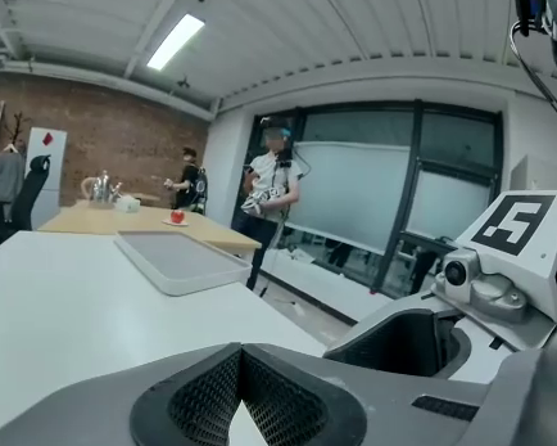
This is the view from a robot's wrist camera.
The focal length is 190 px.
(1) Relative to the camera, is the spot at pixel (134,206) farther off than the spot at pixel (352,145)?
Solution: no
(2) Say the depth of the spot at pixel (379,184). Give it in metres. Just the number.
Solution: 2.23
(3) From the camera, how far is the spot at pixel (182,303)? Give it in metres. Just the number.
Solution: 0.29
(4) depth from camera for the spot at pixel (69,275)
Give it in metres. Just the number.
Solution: 0.23
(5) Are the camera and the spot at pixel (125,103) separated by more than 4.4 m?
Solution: no
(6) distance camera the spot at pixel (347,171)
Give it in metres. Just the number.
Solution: 2.47
